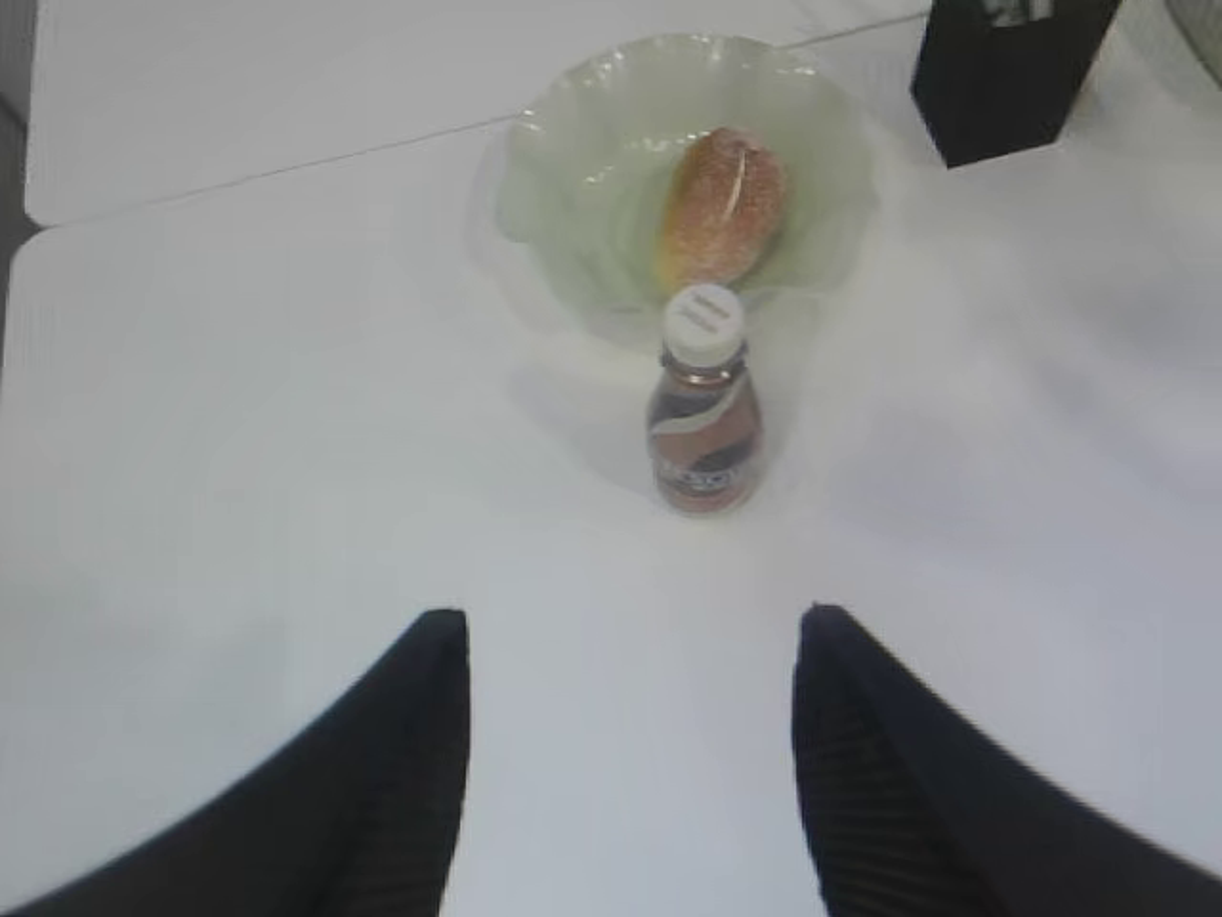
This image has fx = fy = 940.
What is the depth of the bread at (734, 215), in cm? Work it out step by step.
Actual span ≈ 6.7 cm
Endpoints: (664, 203), (779, 224)
Span in pixels = √((779 − 664)² + (224 − 203)²) = 117 px
Depth = focal length × actual span / span in pixels = 940 × 6.7 / 117 = 53.8 cm
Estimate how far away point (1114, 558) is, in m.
0.478
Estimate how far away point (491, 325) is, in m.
0.578
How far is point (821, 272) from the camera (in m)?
0.513
